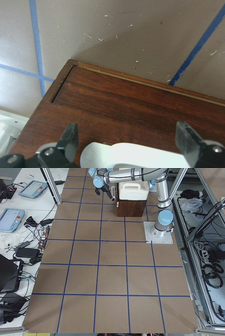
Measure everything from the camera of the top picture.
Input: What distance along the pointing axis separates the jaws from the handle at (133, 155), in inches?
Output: About 0.7 inches, forward only.
